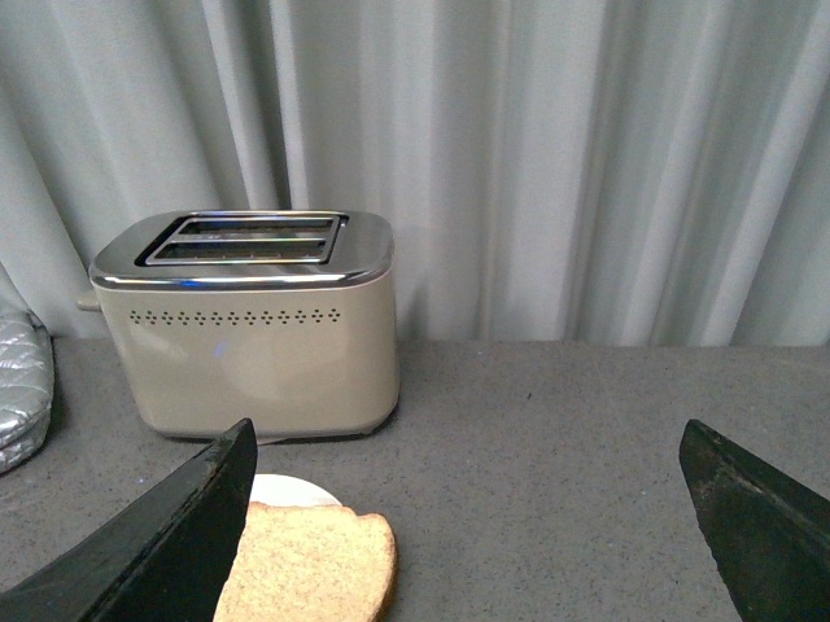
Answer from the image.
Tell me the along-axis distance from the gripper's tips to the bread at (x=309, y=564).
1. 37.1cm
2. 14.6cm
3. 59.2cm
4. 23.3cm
2
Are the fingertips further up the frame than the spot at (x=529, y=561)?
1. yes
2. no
1
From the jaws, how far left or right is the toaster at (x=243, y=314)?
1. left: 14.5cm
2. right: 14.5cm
1
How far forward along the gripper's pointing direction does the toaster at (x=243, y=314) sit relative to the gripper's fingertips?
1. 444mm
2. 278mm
2
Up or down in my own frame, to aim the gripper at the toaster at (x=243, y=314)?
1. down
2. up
1
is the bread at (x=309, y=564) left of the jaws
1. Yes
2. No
1
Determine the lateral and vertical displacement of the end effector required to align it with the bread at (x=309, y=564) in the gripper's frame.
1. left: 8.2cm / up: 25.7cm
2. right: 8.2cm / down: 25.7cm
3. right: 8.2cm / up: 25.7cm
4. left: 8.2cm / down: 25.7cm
4
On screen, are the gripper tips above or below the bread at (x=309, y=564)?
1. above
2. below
1
